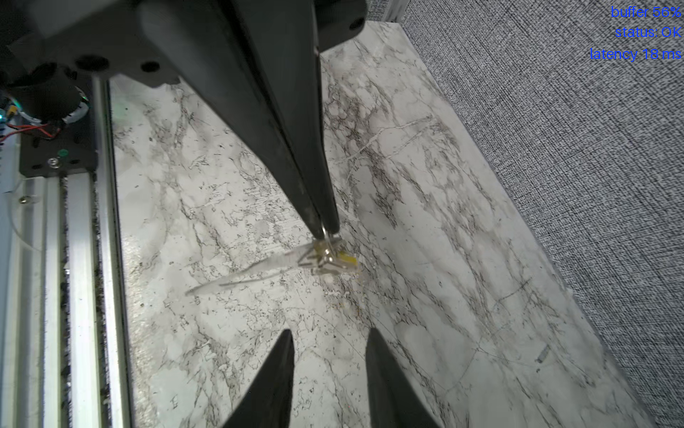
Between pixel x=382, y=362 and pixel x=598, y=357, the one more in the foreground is pixel x=382, y=362.
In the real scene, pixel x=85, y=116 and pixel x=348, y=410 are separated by 51.2 centimetres, point to point.
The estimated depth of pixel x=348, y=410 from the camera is 29.3 centimetres.
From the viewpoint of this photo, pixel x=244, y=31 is 6.3 centimetres away.
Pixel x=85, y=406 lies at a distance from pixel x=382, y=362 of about 33.4 centimetres.
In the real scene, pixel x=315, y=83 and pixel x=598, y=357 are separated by 67.1 centimetres, point to point.
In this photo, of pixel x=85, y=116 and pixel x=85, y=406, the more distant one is pixel x=85, y=116.
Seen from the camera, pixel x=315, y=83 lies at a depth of 7.1 centimetres.
